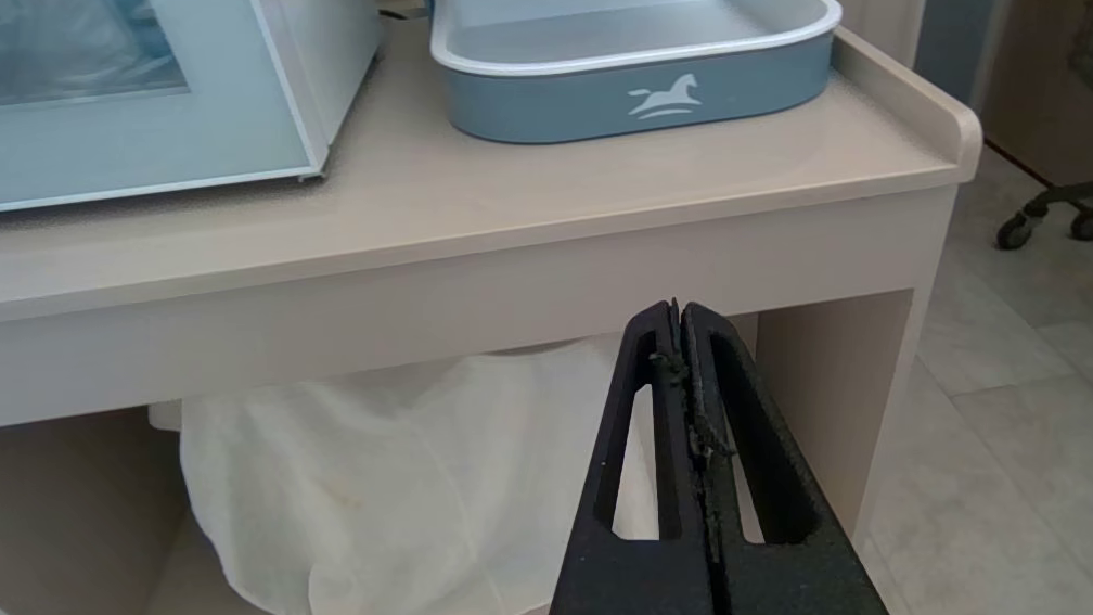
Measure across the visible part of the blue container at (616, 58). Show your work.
Real size ~ 31.5 cm
Edge pixels: (435, 58), (830, 58)
Size in the image = 830 - 435 = 395 px
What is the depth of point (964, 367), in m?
1.559
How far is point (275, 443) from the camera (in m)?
0.677
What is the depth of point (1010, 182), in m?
2.101
